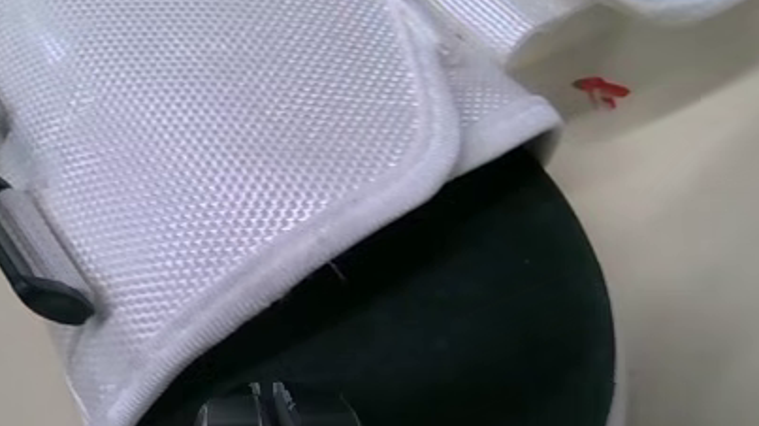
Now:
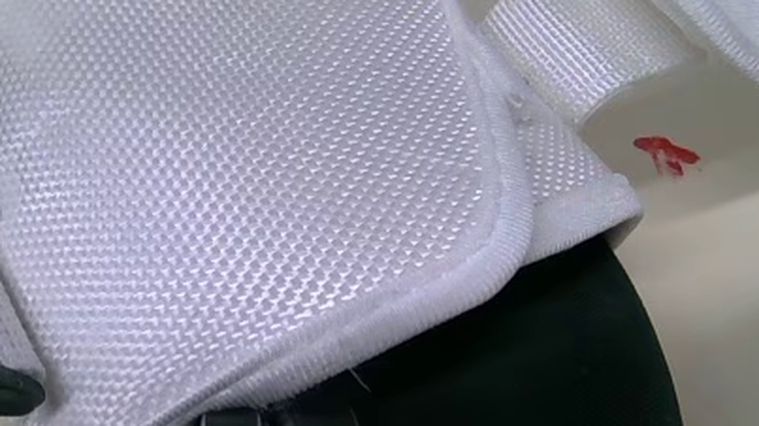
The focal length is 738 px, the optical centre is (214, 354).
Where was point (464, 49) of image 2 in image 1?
[398, 14]
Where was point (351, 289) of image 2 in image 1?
[322, 203]
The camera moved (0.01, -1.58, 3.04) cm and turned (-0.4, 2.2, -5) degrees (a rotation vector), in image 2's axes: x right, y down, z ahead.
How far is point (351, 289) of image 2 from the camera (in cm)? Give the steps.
In image 1: (322, 203)
Lens distortion: small
Without the rotation = (322, 203) rotated by (0.4, -2.2, 5) degrees = (306, 207)
Shift in y = 207 - 289 = -82 px
Pixels from centre = 207 - 354 = -147 px
Depth = (focal length * move down - pixels from centre * move ahead) / shift = (738 * (-1.58) - (-147) * 3.04) / (-82) = (-1166.04 - (-446.88)) / (-82) = -719.16 / (-82) = 8.8 cm
